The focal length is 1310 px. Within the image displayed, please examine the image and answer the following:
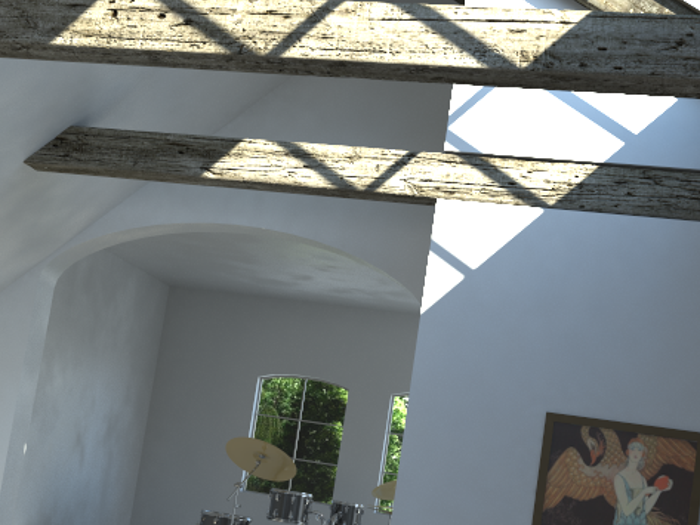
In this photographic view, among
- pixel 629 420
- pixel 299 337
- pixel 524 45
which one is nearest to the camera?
pixel 524 45

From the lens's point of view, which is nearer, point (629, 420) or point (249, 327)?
point (629, 420)

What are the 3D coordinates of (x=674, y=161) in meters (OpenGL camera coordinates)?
(1.56, 0.48, -6.56)

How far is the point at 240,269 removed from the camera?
12.1 m

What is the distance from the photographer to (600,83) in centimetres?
477

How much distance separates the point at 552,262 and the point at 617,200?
44 centimetres

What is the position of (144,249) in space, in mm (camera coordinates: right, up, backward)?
(-1849, 122, -11713)

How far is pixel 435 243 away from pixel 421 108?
173cm

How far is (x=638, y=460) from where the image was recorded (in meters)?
6.30

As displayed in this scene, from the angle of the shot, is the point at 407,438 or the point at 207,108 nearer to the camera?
the point at 407,438

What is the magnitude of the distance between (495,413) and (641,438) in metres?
0.69

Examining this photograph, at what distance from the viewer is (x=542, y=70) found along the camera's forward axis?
4734 millimetres

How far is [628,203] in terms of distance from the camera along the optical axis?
6.58 m

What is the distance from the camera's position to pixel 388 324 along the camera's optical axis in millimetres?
13269

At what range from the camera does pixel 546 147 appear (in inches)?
264

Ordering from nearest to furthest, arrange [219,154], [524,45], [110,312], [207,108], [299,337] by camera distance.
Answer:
[524,45]
[219,154]
[207,108]
[110,312]
[299,337]

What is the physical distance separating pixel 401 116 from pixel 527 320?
213 cm

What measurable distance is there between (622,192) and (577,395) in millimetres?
1020

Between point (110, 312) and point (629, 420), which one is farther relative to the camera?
point (110, 312)

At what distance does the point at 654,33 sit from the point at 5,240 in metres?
4.59

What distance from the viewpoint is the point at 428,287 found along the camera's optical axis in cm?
667

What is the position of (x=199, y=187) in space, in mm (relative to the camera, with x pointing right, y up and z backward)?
(-969, 485, -8399)

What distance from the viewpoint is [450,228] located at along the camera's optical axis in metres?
6.71
